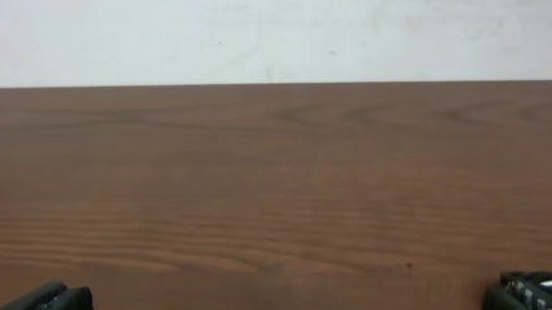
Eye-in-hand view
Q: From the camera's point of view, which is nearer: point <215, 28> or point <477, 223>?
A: Point <477, 223>, by the look of it.
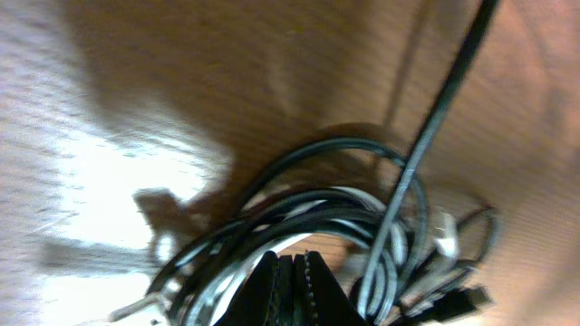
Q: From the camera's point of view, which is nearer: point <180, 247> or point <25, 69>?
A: Point <25, 69>, by the look of it.
